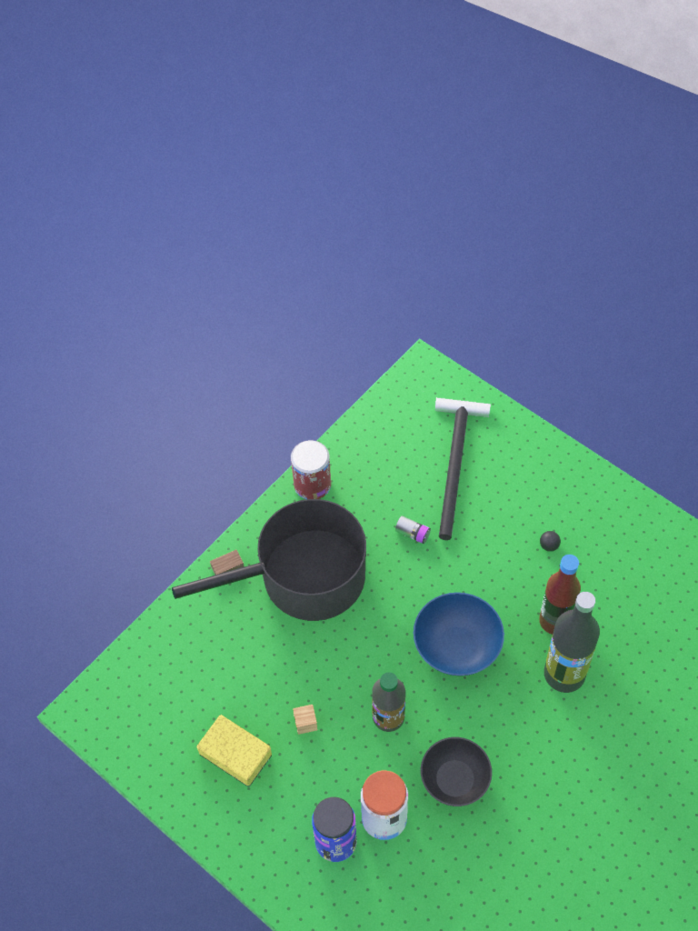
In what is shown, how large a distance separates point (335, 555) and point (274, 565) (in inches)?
4.66

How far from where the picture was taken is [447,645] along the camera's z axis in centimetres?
246.4

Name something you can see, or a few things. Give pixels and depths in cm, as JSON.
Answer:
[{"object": "pot", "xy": [304, 561], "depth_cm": 256.3}, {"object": "block", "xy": [304, 719], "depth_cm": 236.2}]

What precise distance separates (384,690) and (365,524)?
17.20 inches

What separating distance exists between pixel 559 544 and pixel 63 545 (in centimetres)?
149.6

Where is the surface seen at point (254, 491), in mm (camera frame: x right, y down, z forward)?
(-251, 69, 3578)

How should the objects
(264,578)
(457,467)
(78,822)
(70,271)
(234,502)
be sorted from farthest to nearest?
1. (70,271)
2. (234,502)
3. (78,822)
4. (457,467)
5. (264,578)

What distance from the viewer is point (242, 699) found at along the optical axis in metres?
2.422

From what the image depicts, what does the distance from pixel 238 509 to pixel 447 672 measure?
50.31 inches

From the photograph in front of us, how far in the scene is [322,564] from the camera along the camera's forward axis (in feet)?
8.396

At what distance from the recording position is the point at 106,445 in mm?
3666

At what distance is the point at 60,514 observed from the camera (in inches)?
139.92

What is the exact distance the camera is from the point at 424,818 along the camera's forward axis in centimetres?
230.0

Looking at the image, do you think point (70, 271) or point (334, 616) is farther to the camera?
point (70, 271)

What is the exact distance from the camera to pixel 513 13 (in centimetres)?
451.2

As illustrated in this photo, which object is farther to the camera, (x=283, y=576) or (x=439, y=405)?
(x=439, y=405)

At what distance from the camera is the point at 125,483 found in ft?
11.812

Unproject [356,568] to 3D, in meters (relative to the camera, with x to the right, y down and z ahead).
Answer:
(0.015, 0.196, 2.552)
